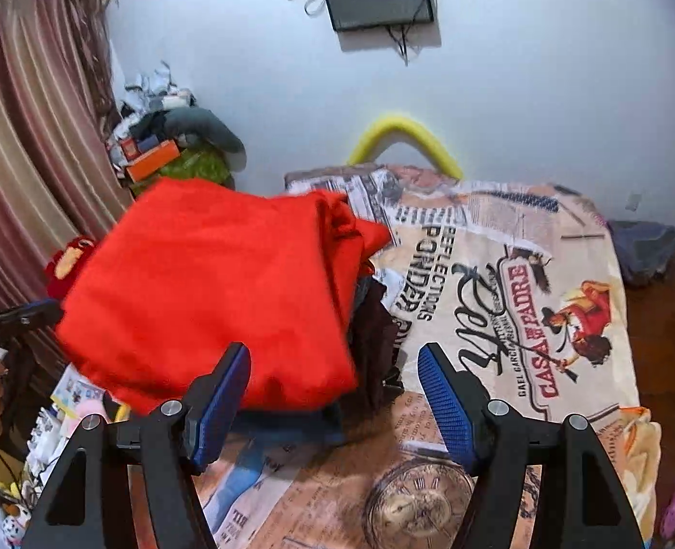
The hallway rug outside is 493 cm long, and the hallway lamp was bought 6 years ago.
<question>Depth to the printed bedspread @ (509,293), please. (in centimeters)</question>
<answer>approx. 45.1 cm</answer>
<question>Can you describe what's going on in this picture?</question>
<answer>A gripper with two black fingers and blue pads is over a bed with a newspaper-style printed cover, where a bright red cloth is heaped up near a pile of other things.</answer>
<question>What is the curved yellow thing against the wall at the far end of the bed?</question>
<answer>It is a thick yellow tube-like object bent into an arch.</answer>
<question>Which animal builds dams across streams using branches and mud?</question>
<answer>The beaver</answer>
<question>Tell me how far into the scene the spot at pixel (550,293) sits, measured from the camera. (in centimeters)</question>
<answer>approx. 43.4 cm</answer>
<question>What's the 3D distance the spot at pixel (387,74) to the printed bedspread @ (509,293) (centimeters)?</question>
<answer>approx. 104.6 cm</answer>
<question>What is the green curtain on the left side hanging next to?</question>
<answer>The curtain on the left isn't green; it has pinkish and beige stripes, and it hangs beside a pale wall.</answer>
<question>Depth estimate for the spot at pixel (387,74), please. (in centimeters)</question>
<answer>approx. 102.8 cm</answer>
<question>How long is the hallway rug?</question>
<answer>493 cm</answer>
